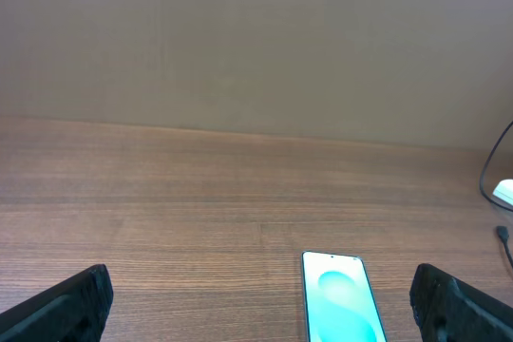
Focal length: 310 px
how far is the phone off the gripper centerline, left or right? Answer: right 2.9 inches
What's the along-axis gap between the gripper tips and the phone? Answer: 5.0 inches
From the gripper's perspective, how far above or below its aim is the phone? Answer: down 6.8 inches
